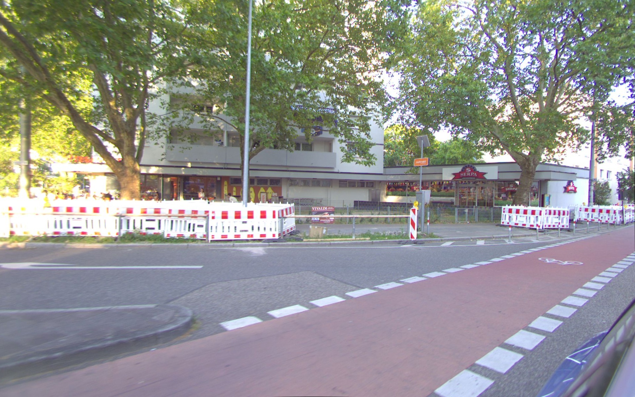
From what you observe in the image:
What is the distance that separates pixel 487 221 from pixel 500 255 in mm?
12683

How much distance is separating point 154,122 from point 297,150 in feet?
41.1

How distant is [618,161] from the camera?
52560 mm

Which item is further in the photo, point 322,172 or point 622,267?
point 322,172

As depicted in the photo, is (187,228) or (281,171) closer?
(187,228)

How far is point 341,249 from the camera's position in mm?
9292

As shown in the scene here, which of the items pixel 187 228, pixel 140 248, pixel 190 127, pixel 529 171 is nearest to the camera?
pixel 140 248

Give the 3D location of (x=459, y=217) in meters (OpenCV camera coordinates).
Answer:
(9.41, 1.39, 21.05)

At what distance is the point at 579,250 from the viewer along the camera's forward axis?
31.4ft

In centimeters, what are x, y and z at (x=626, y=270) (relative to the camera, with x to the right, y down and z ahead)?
(654, 152, 684)

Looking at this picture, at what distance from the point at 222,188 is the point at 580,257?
25.5m

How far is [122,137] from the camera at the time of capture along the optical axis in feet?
55.6

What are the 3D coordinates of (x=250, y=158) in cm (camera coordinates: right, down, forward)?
(-562, -307, 2937)

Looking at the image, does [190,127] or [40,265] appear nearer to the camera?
[40,265]

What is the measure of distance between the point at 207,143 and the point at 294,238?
22015 millimetres

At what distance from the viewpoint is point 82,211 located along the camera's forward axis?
10.1 meters

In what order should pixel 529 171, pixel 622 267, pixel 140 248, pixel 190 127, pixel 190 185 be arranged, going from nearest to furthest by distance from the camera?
pixel 622 267
pixel 140 248
pixel 529 171
pixel 190 127
pixel 190 185

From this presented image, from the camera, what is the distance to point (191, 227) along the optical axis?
14040mm

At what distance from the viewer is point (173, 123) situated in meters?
27.5

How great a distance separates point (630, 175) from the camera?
46.8m

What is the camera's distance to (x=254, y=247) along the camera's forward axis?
31.1 feet

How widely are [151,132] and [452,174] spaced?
25.5 meters

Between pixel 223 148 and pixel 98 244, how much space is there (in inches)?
795
